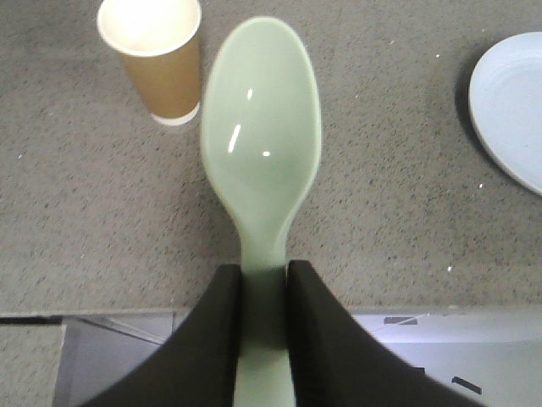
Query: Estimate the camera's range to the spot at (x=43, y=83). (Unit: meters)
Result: 0.492 meters.
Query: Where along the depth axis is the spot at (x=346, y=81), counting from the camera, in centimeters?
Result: 49.5 centimeters.
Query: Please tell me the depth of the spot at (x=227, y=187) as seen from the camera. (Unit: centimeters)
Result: 14.0 centimeters.
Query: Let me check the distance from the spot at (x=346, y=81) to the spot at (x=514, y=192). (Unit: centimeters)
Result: 21.6 centimeters.
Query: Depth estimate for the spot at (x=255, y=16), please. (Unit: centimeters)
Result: 53.9 centimeters.
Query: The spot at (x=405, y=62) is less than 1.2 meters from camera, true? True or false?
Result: True.
